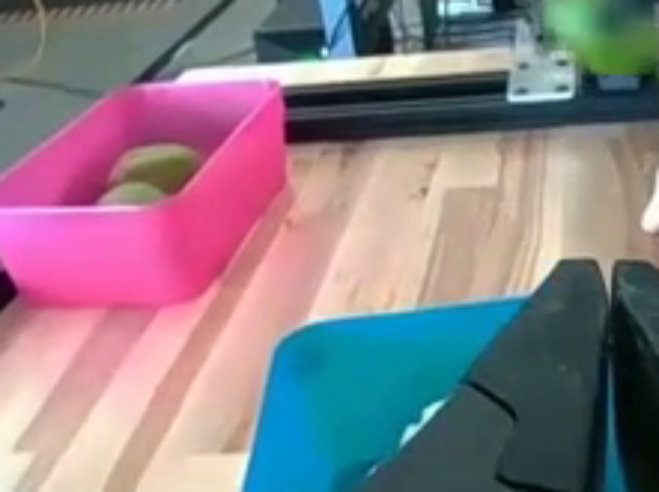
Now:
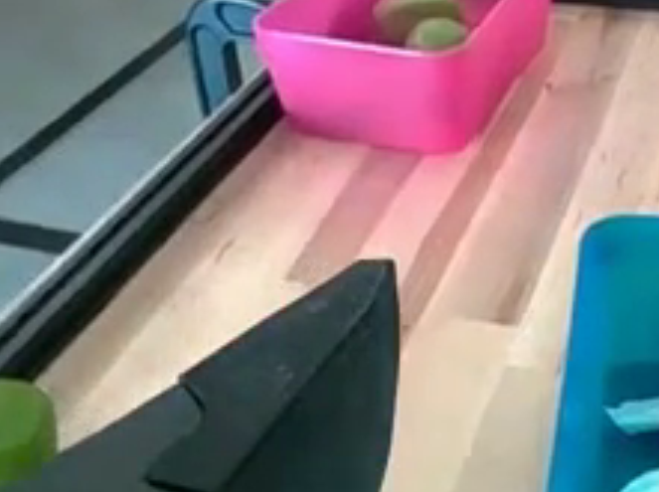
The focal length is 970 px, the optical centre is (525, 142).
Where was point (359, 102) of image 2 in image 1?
[86, 265]
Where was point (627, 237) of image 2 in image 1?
[326, 342]
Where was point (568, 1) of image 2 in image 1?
[308, 140]
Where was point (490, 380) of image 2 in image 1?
out of view
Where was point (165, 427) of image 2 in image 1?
on the gripper
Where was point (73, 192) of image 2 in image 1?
out of view
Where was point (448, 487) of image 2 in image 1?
out of view
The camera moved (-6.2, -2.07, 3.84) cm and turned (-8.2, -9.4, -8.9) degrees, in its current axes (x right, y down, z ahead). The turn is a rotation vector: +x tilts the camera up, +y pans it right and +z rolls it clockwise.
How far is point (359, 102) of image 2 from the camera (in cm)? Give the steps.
In image 1: (86, 265)
Lens distortion: small
Corrected for the turn = (86, 265) rotated by (8.2, 9.4, 8.9) degrees = (264, 70)
Disparity in x = 264 − 359 = -95 px
Pixels from centre = 264 − 525 = -261 px
Depth = (focal length × move right − pixels from centre × move ahead) / disparity = (970 × (-6.2) − (-261) × 3.84) / (-95) = (-6014 − (-1002.24)) / (-95) = -5011.76 / (-95) = 52.8 cm
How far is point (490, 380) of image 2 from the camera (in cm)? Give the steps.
In image 1: out of view, so can't triangulate
Depth by eye ≈ 38.7 cm
